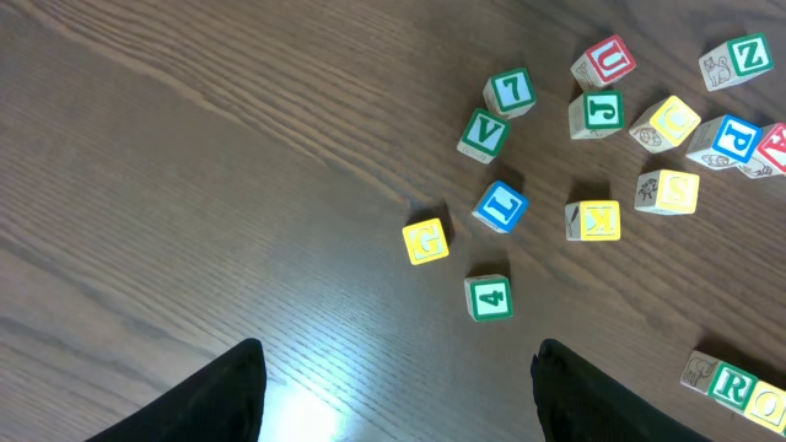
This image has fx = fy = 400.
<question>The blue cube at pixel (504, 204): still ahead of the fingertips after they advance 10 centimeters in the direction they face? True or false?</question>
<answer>true</answer>
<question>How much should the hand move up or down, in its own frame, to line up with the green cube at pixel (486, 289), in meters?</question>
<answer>The gripper's vertical error to the green cube at pixel (486, 289), expressed in its own frame, is 0.108 meters down.</answer>
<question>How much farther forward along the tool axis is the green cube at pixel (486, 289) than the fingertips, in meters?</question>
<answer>The approach depth from the fingertips to the green cube at pixel (486, 289) is about 0.180 meters.</answer>
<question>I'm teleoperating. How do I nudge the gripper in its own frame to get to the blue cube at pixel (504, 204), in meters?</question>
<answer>In the gripper frame, the offset from the fingertips to the blue cube at pixel (504, 204) is 0.083 meters right, 0.051 meters down and 0.211 meters forward.</answer>
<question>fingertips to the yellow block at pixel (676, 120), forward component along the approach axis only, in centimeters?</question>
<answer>The forward distance from the fingertips along the approach axis to the yellow block at pixel (676, 120) is 23.8 centimeters.</answer>
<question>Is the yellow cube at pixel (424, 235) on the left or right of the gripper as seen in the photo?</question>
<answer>In this image, the yellow cube at pixel (424, 235) sits on the gripper's right.</answer>
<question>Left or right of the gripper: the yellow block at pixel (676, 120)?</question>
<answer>In this image, the yellow block at pixel (676, 120) sits on the gripper's right.</answer>
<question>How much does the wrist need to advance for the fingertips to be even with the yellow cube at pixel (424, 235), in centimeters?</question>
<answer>The yellow cube at pixel (424, 235) lies ahead of the gripper tips, along the gripper axis, by 20.1 centimeters.</answer>
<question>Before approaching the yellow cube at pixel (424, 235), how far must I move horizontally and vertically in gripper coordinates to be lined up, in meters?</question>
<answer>To center the yellow cube at pixel (424, 235) on the tool axis, the gripper moves 0.022 meters right and 0.072 meters down.</answer>
